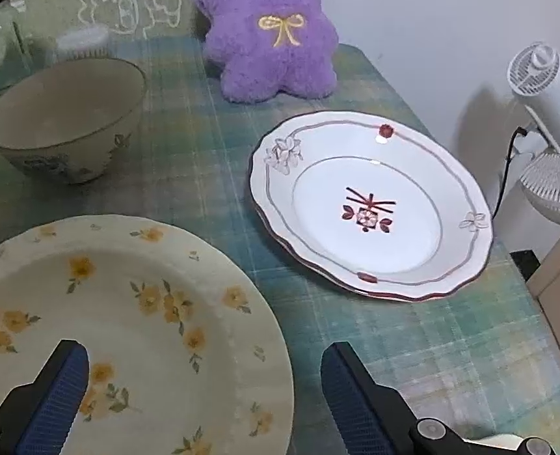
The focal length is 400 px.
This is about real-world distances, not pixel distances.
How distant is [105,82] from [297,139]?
158mm

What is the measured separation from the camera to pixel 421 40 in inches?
20.89

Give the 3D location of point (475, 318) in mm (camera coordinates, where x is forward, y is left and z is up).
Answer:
(241, -133, -58)

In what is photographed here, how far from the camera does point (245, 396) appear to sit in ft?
0.534

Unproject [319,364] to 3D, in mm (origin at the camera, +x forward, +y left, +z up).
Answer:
(211, -23, -74)

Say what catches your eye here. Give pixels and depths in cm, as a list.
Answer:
- green plaid tablecloth [435, 338]: 22.9 cm

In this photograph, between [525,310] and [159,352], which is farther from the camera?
[525,310]

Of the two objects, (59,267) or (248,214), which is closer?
(59,267)

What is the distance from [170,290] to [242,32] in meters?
0.252

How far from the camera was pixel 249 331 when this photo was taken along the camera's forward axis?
183mm

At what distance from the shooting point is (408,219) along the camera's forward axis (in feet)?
0.934

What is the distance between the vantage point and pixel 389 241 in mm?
269

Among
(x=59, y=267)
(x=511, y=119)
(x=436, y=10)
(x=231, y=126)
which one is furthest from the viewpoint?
(x=511, y=119)

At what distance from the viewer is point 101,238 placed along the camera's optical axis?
210 millimetres

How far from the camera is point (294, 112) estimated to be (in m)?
0.370

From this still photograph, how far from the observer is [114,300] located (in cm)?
20.7

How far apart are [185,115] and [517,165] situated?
0.494 m

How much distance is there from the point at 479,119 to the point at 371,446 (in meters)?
0.741
